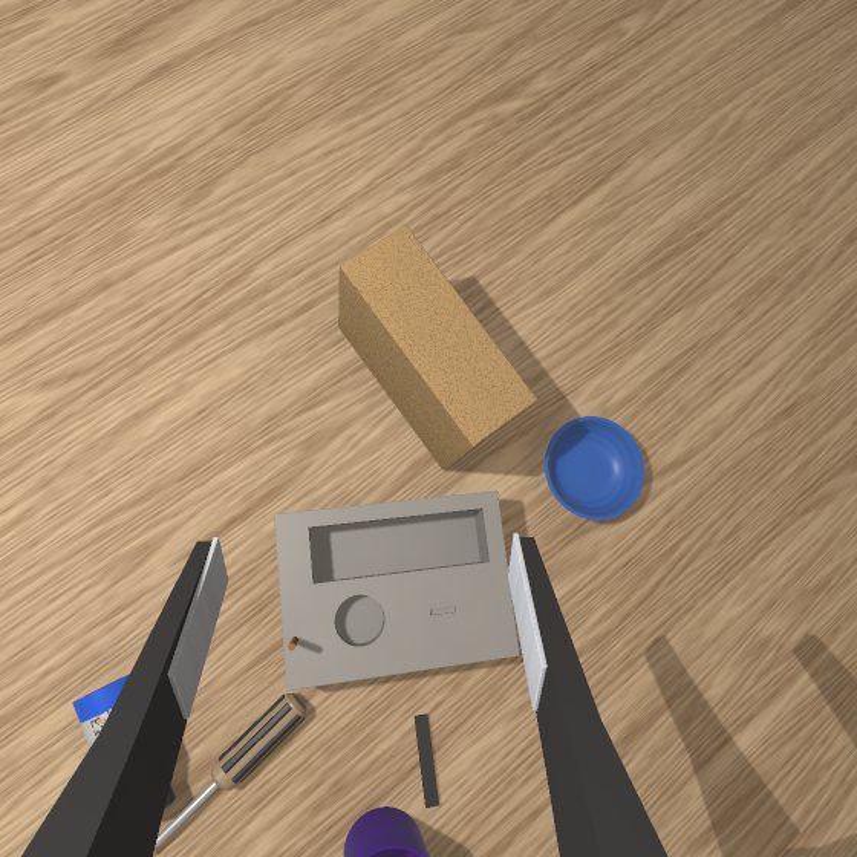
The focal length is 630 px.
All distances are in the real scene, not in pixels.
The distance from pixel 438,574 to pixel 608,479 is 0.186 m.
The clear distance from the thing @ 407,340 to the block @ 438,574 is 0.026 m.
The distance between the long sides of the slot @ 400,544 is 0.041 m.
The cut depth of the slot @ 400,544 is 0.032 m.
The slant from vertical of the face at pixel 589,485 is 90 degrees.
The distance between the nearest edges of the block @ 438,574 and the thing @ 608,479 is 0.052 m.
